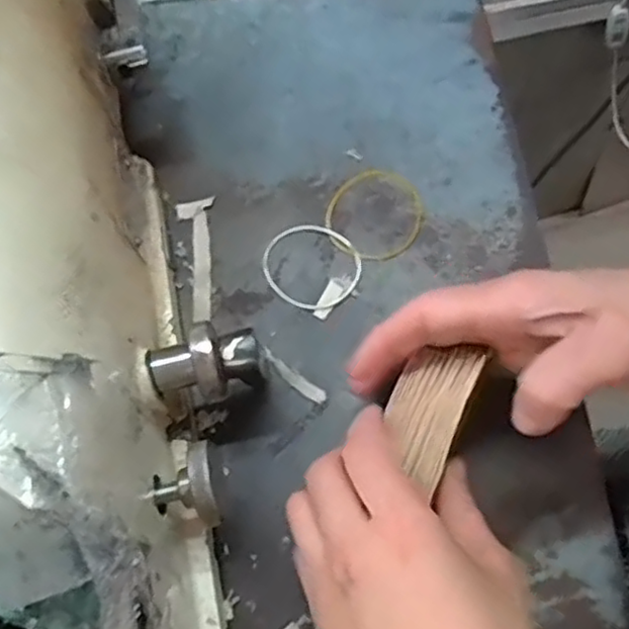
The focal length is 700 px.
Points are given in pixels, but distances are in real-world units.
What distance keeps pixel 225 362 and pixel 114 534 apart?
0.098 meters

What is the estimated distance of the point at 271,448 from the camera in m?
0.348

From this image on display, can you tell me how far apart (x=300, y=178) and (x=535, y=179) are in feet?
2.391

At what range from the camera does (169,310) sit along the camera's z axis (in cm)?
36.0

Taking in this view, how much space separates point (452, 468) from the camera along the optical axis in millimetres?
302

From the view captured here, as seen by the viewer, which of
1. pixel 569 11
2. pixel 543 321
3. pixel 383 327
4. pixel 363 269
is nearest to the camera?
pixel 543 321

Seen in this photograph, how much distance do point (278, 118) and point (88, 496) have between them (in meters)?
0.256

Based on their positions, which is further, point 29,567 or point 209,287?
point 209,287

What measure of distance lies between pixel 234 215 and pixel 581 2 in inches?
22.35

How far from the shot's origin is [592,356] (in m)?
0.237

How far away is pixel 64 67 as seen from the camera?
32.2 cm

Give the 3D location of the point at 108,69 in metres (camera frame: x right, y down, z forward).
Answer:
(-0.104, -0.125, 0.353)

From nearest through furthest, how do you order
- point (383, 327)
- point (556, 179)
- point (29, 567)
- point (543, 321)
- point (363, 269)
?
1. point (29, 567)
2. point (543, 321)
3. point (383, 327)
4. point (363, 269)
5. point (556, 179)

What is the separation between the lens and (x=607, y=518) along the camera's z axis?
32.2 centimetres

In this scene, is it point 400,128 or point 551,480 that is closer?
point 551,480

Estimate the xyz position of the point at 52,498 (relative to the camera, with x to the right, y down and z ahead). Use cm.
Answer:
(-8.2, 5.8, 22.0)

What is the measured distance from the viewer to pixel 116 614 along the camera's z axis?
218mm

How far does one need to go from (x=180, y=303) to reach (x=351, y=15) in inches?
8.36

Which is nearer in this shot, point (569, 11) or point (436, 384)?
point (436, 384)

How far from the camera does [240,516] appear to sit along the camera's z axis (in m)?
0.338

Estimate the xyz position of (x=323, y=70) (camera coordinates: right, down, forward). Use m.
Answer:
(0.005, -0.148, 0.419)

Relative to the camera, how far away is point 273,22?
43.7 centimetres

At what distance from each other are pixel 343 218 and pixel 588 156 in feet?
2.504
